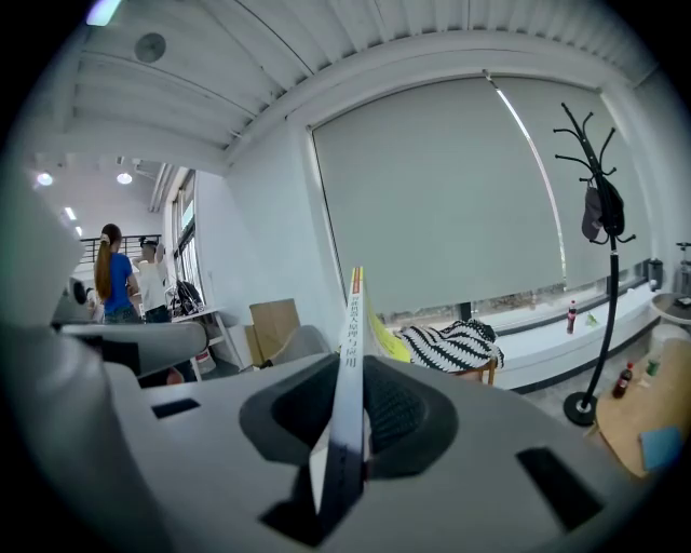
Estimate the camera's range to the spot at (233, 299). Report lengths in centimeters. About 178.4 centimeters from the camera.
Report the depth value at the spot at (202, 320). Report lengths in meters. Depth: 1.868 meters.
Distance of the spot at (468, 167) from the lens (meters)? Depth: 0.850 meters.
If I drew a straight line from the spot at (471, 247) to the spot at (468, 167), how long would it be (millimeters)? About 560 millimeters.
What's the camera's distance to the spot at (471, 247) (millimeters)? Roughly 932 millimeters from the viewpoint.
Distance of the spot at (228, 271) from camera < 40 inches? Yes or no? No.
